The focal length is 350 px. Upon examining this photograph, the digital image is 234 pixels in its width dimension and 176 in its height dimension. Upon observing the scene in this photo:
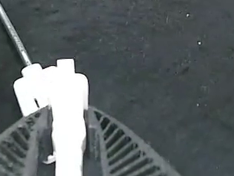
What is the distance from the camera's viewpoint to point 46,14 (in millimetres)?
221

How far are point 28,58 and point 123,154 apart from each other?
12.6 cm

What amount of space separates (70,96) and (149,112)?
0.328 feet

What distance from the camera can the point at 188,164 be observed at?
212 mm

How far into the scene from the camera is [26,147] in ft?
0.334

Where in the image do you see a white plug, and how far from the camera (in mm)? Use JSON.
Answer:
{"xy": [69, 95], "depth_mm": 125}

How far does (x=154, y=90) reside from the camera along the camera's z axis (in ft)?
0.725

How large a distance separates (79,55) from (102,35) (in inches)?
0.82

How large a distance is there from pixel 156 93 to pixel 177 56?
0.031m

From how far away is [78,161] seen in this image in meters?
0.118

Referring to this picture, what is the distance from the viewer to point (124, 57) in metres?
0.223

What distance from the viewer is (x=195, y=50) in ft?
0.768

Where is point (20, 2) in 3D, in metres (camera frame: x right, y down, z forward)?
(-0.063, -0.055, 0.219)

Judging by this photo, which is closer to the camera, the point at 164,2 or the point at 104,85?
the point at 104,85

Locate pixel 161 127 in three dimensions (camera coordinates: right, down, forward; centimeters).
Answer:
(2.7, 2.4, 21.6)

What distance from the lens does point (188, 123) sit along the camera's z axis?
219 mm

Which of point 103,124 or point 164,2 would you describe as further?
point 164,2

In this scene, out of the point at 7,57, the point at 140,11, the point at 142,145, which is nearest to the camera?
the point at 142,145
